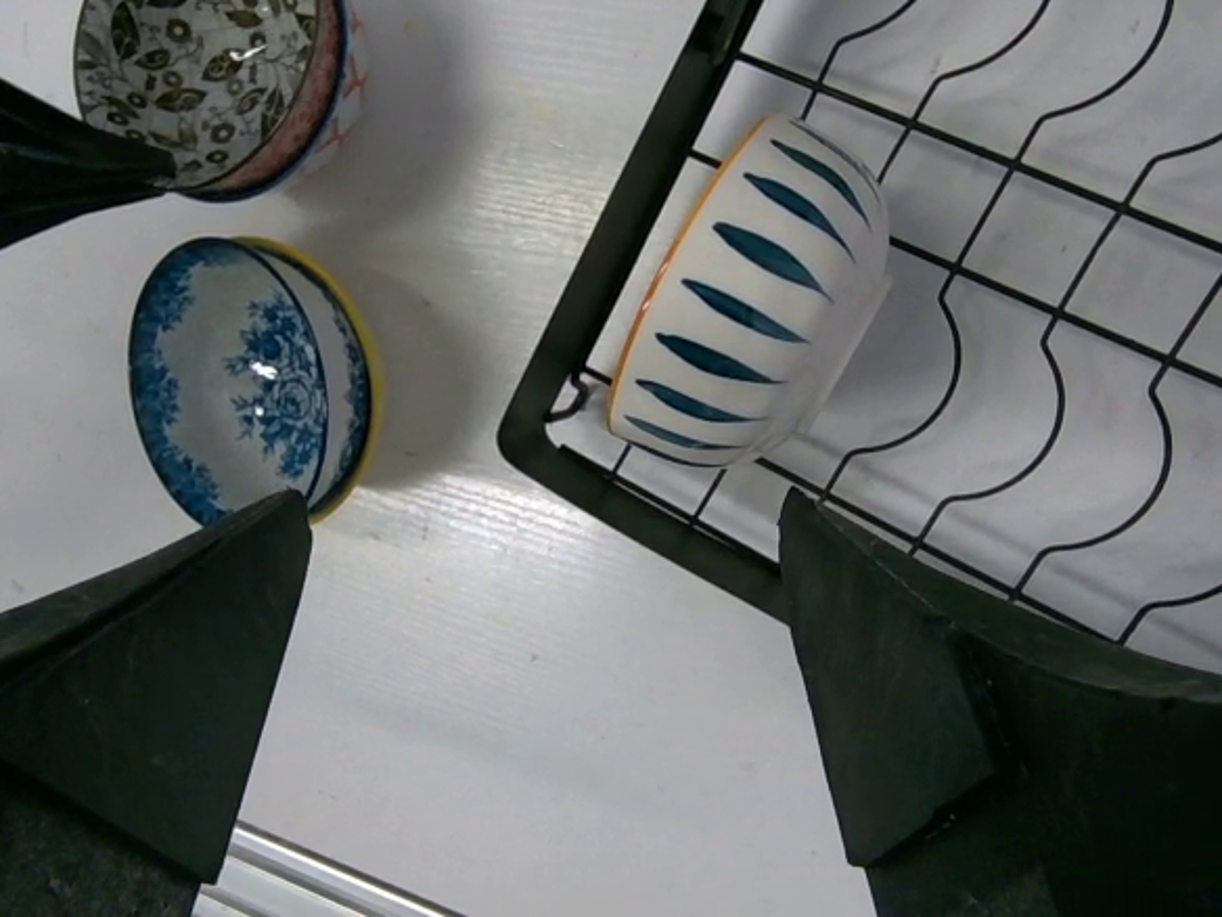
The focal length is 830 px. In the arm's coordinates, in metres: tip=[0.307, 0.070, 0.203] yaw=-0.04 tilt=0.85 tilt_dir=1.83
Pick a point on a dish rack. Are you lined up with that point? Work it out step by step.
Dish rack: at (1020, 68)
Spot straight below the gripper: (659, 450)
Error right in the image: about 0.104 m
Error up in the image: about 0.125 m
Image right, in the arm's axes = (cos(yaw), sin(yaw)) = (cos(-0.04), sin(-0.04)) = (0.999, -0.040)
Image up, in the arm's axes = (-sin(yaw), cos(yaw)) = (0.040, 0.999)
Move = error right * image right + error up * image up = 0.104 * (0.999, -0.040) + 0.125 * (0.040, 0.999) = (0.109, 0.121) m
New position = tip + move = (0.307, 0.070) + (0.109, 0.121) = (0.416, 0.191) m
Length of the move = sqrt(0.109^2 + 0.121^2) = 0.163 m
Lined up (within 0.02 m)? 0.163 >= 0.02, so no
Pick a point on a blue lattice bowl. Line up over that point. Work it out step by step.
Blue lattice bowl: at (252, 367)
Spot straight below the gripper: (659, 450)
Error right in the image: about -0.203 m
Error up in the image: about 0.022 m
Image right, in the arm's axes = (cos(yaw), sin(yaw)) = (cos(-0.04), sin(-0.04)) = (0.999, -0.040)
Image up, in the arm's axes = (-sin(yaw), cos(yaw)) = (0.040, 0.999)
Move = error right * image right + error up * image up = -0.203 * (0.999, -0.040) + 0.022 * (0.040, 0.999) = (-0.202, 0.030) m
New position = tip + move = (0.307, 0.070) + (-0.202, 0.030) = (0.105, 0.100) m
Length of the move = sqrt((-0.202)^2 + 0.030^2) = 0.204 m
Lined up before the move (within 0.02 m)? 0.204 >= 0.02, so no
